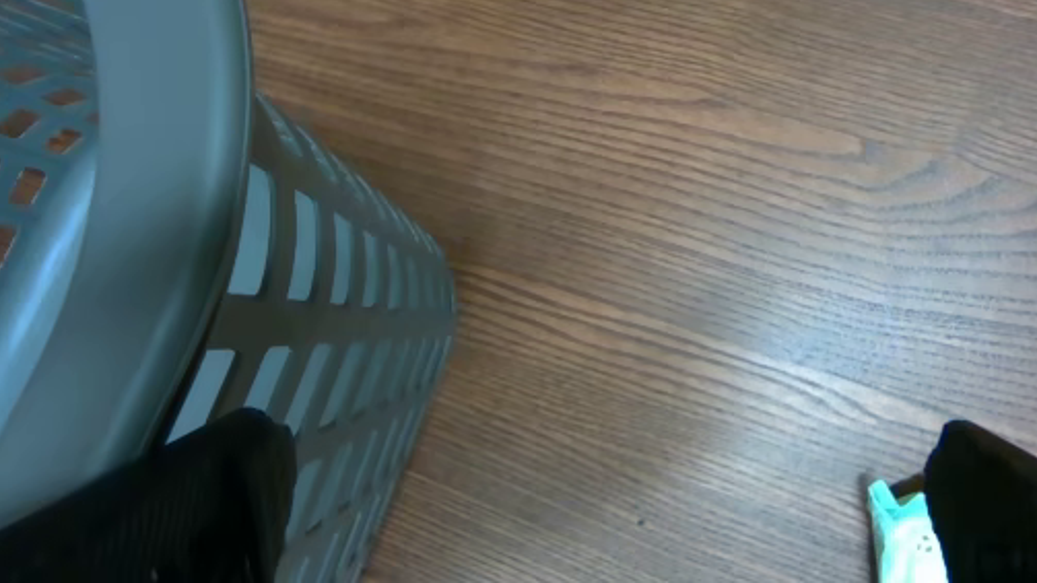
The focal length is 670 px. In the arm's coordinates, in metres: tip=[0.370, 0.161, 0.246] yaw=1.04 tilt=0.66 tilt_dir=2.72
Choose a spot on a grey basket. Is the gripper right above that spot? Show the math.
Grey basket: at (67, 151)
Going straight down, the gripper lands at: (646, 377)
Error right in the picture ~ -0.269 m
Error up in the picture ~ 0.103 m
Picture right, in the arm's axes = (cos(yaw), sin(yaw)) = (cos(1.04), sin(1.04)) = (0.506, 0.862)
Picture up, in the arm's axes = (-sin(yaw), cos(yaw)) = (-0.862, 0.506)
Move = error right * picture right + error up * picture up = -0.269 * (0.506, 0.862) + 0.103 * (-0.862, 0.506) = (-0.225, -0.180) m
Goal = tip + move = (0.370, 0.161) + (-0.225, -0.180) = (0.145, -0.019) m
Distance to move = sqrt((-0.225)**2 + (-0.180)**2) = 0.288 m
Lined up (within 0.02 m)? 0.288 >= 0.02, so no
